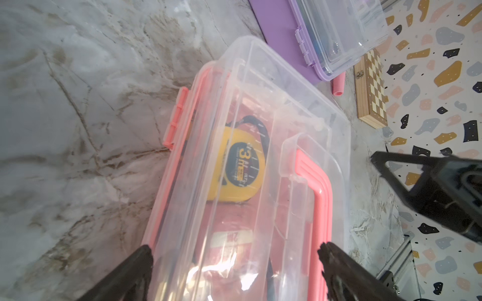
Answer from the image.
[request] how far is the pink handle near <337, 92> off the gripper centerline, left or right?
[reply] Around 23.7 centimetres to the right.
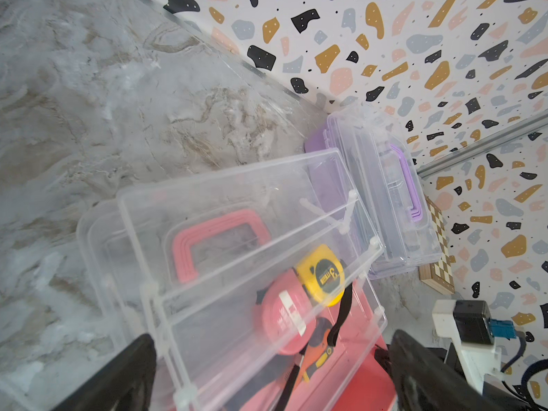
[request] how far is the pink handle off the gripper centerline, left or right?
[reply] Around 9.9 centimetres to the left.
